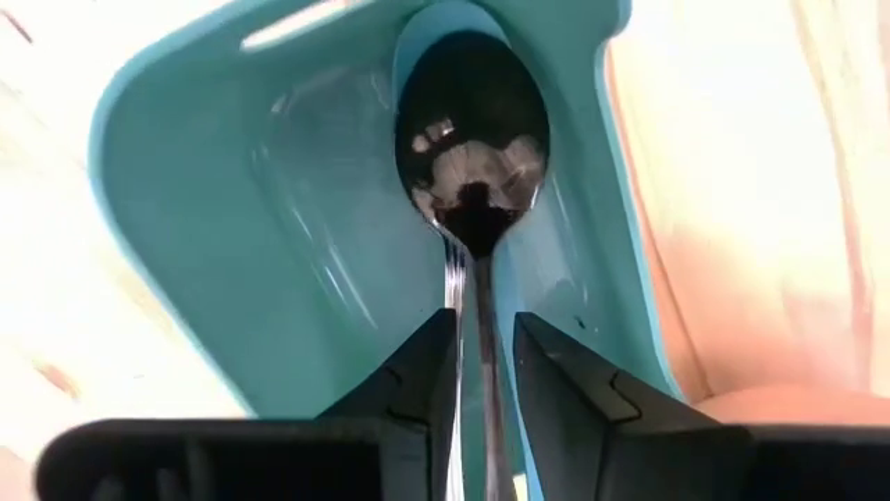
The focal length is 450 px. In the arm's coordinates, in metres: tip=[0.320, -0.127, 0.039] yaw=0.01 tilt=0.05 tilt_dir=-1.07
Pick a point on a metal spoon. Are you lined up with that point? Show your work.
Metal spoon: at (470, 118)
Where the gripper would land: (482, 300)
Error right in the picture ≈ -0.005 m
Error up in the picture ≈ 0.046 m
Picture right, in the arm's axes = (cos(yaw), sin(yaw)) = (cos(0.01), sin(0.01)) = (1.000, 0.010)
Picture up, in the arm's axes = (-sin(yaw), cos(yaw)) = (-0.010, 1.000)
Move = error right × picture right + error up × picture up = -0.005 × (1.000, 0.010) + 0.046 × (-0.010, 1.000) = (-0.005, 0.046) m
Goal = tip + move = (0.320, -0.127) + (-0.005, 0.046) = (0.315, -0.081) m
Length of the move = √((-0.005)² + 0.046²) = 0.046 m
Lined up (within 0.02 m)? 0.046 ≥ 0.02, so no
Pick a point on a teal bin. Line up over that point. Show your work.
Teal bin: at (280, 242)
Where the gripper would land: (482, 300)
Error right in the picture ≈ -0.060 m
Error up in the picture ≈ 0.009 m
Picture right, in the arm's axes = (cos(yaw), sin(yaw)) = (cos(0.01), sin(0.01)) = (1.000, 0.010)
Picture up, in the arm's axes = (-sin(yaw), cos(yaw)) = (-0.010, 1.000)
Move = error right × picture right + error up × picture up = -0.060 × (1.000, 0.010) + 0.009 × (-0.010, 1.000) = (-0.060, 0.008) m
Goal = tip + move = (0.320, -0.127) + (-0.060, 0.008) = (0.260, -0.119) m
Length of the move = √((-0.060)² + 0.008²) = 0.061 m
Already lined up (within 0.02 m)? 0.061 ≥ 0.02, so no
